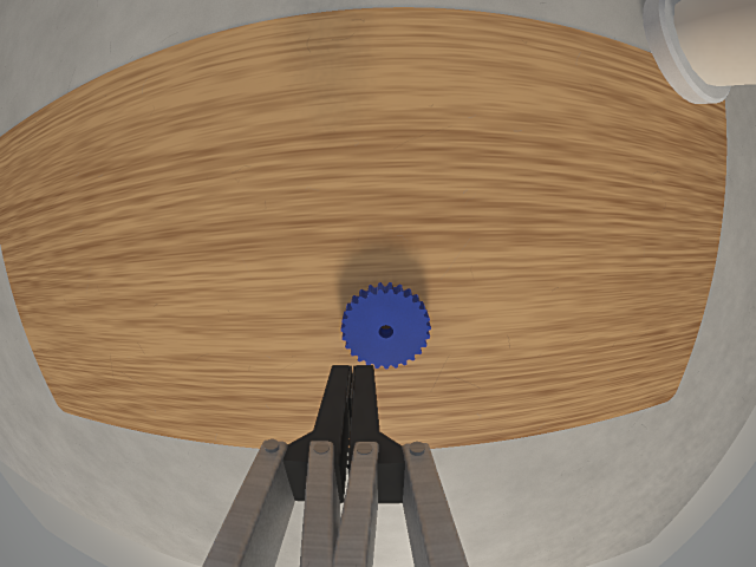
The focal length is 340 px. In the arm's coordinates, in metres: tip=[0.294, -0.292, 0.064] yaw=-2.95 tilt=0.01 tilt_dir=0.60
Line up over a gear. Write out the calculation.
Gear: pixel (380, 313)
Spot straight below the gripper: (359, 332)
Error right in the picture ≈ 0.012 m
Error up in the picture ≈ 0.012 m
Picture right, in the arm's axes = (cos(yaw), sin(yaw)) = (cos(-2.95), sin(-2.95)) = (-0.982, -0.190)
Picture up, in the arm's axes = (-sin(yaw), cos(yaw)) = (0.190, -0.982)
Move = error right · picture right + error up · picture up = 0.012 · (-0.982, -0.190) + 0.012 · (0.190, -0.982) = (-0.010, -0.014) m
Target = tip + move = (0.294, -0.292) + (-0.010, -0.014) = (0.284, -0.306) m
Distance to move = √((-0.010)² + (-0.014)²) = 0.017 m
Already lined up (within 0.02 m)? 0.017 < 0.02, so yes
